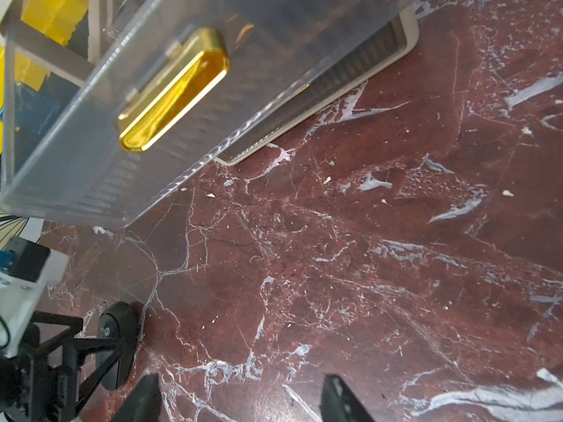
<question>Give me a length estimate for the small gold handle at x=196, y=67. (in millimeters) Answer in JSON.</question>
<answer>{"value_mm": 48}</answer>
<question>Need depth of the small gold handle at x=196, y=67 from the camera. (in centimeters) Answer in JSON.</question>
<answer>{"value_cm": 9.5}</answer>
